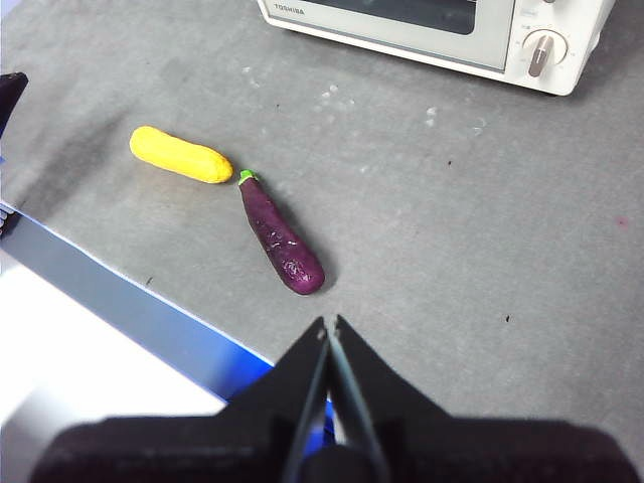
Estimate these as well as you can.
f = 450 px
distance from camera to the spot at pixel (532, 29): 0.383 metres
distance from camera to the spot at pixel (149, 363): 0.429 metres
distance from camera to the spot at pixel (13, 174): 0.569 metres
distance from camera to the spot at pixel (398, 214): 0.441 metres
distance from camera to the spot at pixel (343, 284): 0.422 metres
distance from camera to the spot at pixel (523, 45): 0.402 metres
